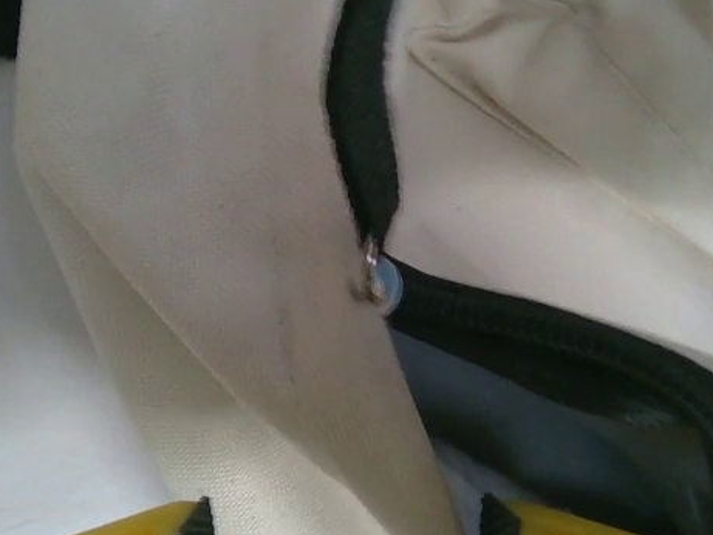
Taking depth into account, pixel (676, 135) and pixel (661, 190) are 1.9 centimetres apart.
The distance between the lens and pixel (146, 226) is 10.6 centimetres.
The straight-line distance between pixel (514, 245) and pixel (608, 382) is 10.6 centimetres.
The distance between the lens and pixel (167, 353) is 11.5 centimetres.
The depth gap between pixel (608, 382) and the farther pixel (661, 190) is 11.5 centimetres.
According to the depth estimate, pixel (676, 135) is 18.5 centimetres from the camera.
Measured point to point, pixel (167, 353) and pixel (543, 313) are 7.0 centimetres apart.
